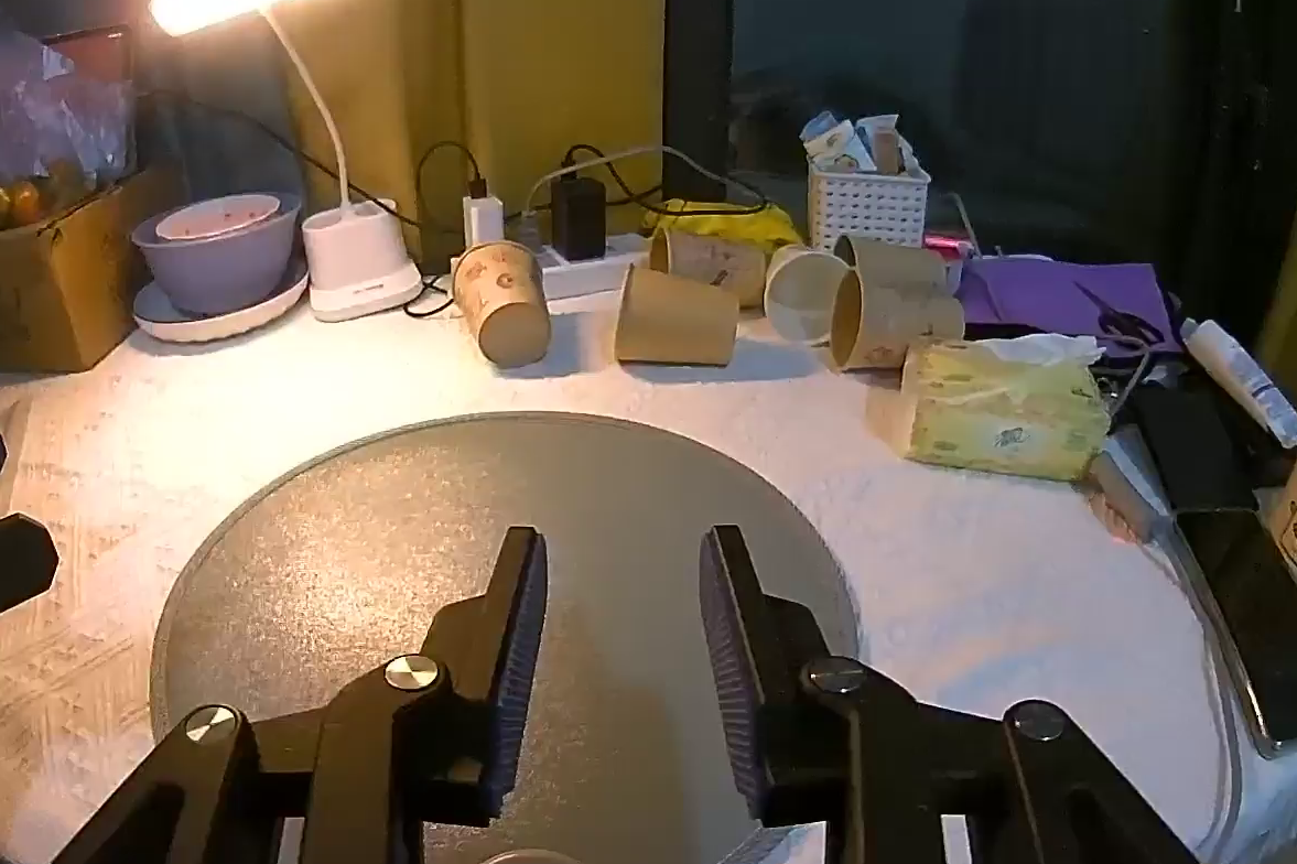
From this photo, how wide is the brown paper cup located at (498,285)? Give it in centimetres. ~6.0 centimetres
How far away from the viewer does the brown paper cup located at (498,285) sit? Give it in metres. ~0.471 metres
